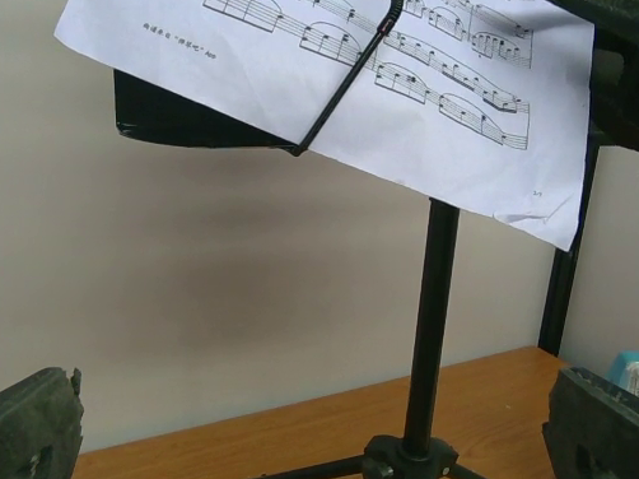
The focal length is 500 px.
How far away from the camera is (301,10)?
0.181 metres

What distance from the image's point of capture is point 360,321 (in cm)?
78.7

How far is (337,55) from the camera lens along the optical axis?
18.4 cm

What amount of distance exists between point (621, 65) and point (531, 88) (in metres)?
0.047

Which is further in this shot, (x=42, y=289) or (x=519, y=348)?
(x=519, y=348)

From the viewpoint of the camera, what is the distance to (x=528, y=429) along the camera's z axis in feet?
2.424

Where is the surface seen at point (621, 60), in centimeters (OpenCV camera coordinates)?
(14.1, -8.3, 23.0)

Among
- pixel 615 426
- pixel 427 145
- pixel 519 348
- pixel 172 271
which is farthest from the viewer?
pixel 519 348

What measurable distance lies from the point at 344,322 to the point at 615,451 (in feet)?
2.312

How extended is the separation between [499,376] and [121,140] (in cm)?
71.0

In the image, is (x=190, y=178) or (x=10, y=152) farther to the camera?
(x=190, y=178)

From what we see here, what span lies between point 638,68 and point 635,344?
2.599 ft

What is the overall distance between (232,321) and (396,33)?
1.791ft

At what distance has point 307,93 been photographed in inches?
7.00

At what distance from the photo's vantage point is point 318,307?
74.4cm

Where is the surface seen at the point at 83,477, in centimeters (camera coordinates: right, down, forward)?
(-28.1, 28.3, 59.3)

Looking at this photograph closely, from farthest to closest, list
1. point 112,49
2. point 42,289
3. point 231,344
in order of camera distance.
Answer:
point 231,344 → point 42,289 → point 112,49

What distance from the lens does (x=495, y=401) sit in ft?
2.623

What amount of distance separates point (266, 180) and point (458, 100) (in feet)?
1.520

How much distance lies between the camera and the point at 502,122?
0.215 meters

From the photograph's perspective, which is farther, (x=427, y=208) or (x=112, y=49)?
(x=427, y=208)

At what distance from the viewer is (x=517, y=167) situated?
214 mm

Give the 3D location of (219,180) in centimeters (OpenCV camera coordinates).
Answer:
(-12.6, -7.5, 62.4)
